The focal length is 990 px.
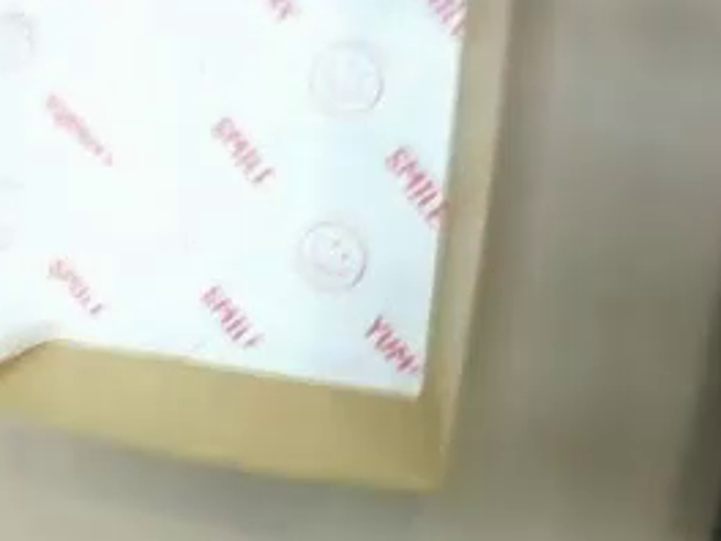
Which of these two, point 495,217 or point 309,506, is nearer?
point 495,217

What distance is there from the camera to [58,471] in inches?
11.07

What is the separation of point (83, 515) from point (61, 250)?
8.2 centimetres

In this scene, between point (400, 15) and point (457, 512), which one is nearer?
point (400, 15)

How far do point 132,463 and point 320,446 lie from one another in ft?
0.224

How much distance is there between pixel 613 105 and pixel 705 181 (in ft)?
0.094

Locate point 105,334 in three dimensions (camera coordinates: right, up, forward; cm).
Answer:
(-7.1, -1.7, 26.7)

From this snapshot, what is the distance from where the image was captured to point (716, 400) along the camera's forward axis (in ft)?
0.774

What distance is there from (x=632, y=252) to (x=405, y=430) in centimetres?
7.1

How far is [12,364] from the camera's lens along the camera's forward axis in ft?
0.850

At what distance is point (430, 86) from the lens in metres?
0.234

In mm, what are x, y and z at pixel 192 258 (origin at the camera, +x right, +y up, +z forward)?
(-44, 4, 257)

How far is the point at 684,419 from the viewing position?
0.783 feet

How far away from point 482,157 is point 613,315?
0.051 m

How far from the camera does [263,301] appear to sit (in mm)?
255

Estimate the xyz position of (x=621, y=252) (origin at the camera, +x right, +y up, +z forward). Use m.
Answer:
(0.063, 0.005, 0.234)

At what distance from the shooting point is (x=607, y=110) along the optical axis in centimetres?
22.7

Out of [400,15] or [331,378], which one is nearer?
[400,15]

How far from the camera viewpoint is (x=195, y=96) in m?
0.246

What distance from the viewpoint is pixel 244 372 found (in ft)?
0.856
